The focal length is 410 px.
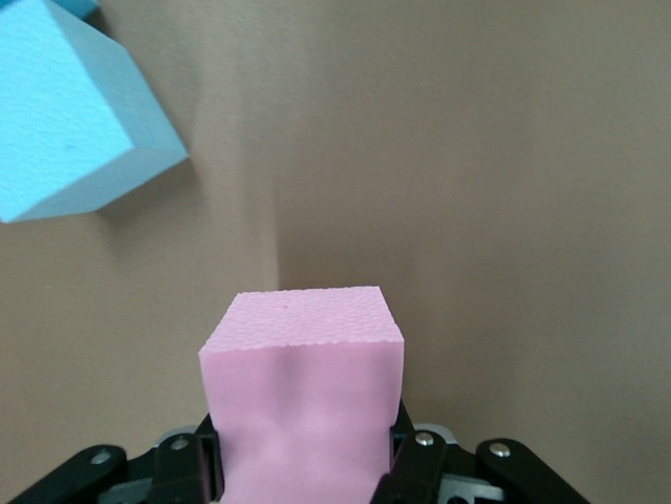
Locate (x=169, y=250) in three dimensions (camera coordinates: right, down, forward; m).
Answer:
(-0.090, -0.002, 0.215)

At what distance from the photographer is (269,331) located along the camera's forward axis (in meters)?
0.124

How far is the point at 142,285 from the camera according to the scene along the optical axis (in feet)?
0.714

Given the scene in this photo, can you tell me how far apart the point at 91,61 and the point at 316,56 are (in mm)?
97

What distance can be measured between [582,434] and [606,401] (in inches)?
0.96

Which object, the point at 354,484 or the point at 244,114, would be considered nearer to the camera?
the point at 354,484

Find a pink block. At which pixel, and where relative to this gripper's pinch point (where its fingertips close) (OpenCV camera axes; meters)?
(302,394), offset (0.001, -0.019, -0.047)

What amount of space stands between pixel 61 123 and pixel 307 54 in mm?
112

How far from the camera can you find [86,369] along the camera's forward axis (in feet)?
0.742

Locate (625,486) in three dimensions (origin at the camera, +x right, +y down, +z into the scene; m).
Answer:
(0.178, 0.144, 0.249)

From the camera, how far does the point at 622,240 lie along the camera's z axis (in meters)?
0.219

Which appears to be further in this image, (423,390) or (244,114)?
(423,390)

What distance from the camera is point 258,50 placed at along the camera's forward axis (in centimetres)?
19.7

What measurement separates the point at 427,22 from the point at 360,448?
19.0 cm

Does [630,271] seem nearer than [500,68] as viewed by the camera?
No

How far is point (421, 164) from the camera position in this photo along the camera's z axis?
209 mm

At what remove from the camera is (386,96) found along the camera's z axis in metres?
0.202

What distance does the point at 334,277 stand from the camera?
0.720ft
